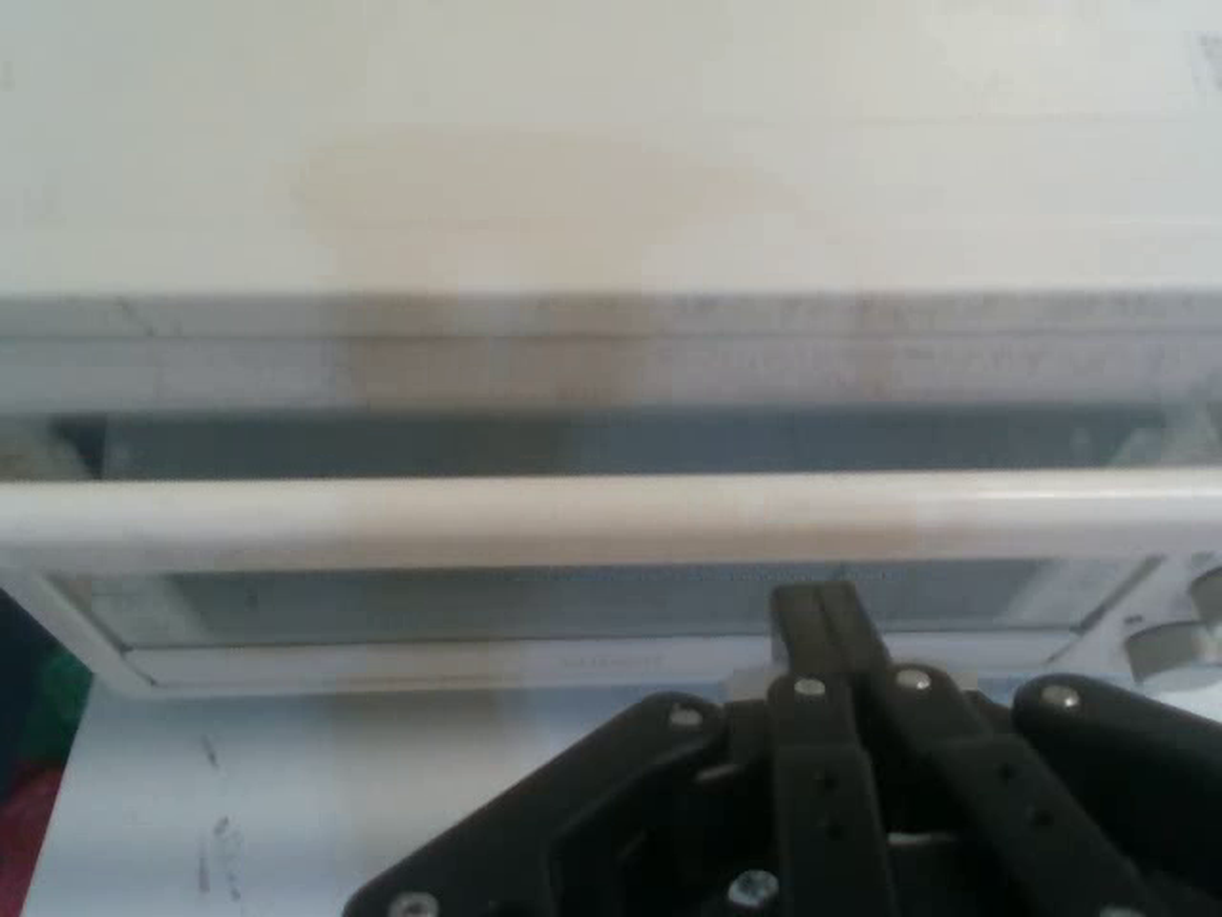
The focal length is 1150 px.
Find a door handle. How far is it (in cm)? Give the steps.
Pixel: (573, 511)
Edge pixels: (610, 478), (611, 564)
Apparent size = sqrt((611 - 610)^2 + (564 - 478)^2) = 86 px
Physical size ≈ 2.1 cm
Depth = focal length * physical size / apparent size = 1150 * 2.1 / 86 = 28.1 cm
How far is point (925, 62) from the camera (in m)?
0.314
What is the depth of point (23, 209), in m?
0.279
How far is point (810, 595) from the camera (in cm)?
17.1
